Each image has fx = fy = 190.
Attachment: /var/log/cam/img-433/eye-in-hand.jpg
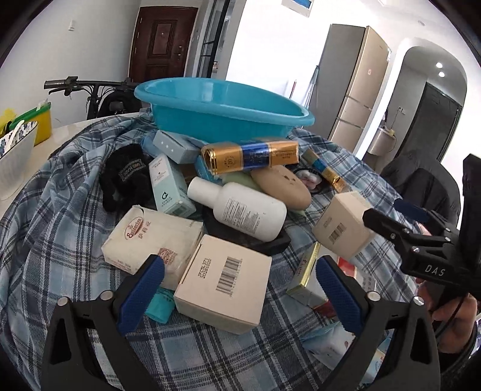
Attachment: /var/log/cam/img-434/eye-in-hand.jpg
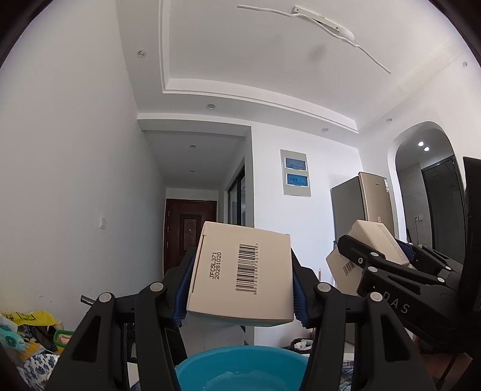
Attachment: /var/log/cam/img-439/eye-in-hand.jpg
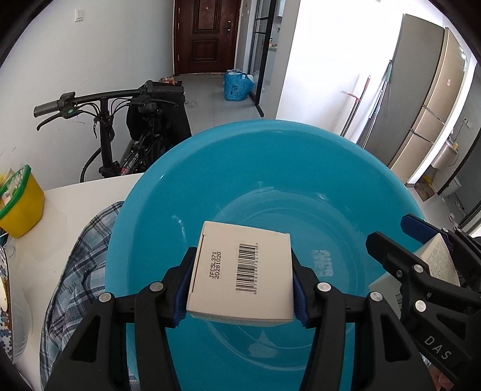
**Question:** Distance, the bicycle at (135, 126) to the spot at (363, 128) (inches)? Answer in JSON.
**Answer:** {"answer_in": 76.0}

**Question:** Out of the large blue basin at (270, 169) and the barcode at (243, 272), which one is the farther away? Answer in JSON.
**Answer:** {"answer": "large blue basin"}

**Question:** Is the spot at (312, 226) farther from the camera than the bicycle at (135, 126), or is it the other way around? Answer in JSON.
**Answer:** {"answer": "bicycle at (135, 126)"}

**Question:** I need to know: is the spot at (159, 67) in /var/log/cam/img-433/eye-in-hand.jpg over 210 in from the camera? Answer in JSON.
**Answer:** {"answer": false}

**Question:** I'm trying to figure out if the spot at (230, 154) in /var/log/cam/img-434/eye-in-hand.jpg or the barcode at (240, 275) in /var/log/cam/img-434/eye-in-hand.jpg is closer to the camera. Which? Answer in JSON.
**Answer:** {"answer": "barcode at (240, 275) in /var/log/cam/img-434/eye-in-hand.jpg"}

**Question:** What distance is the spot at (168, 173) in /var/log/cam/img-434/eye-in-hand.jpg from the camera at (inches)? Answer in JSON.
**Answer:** {"answer_in": 142.6}

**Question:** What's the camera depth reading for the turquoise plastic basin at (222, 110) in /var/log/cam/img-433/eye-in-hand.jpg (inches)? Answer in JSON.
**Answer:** {"answer_in": 7.6}

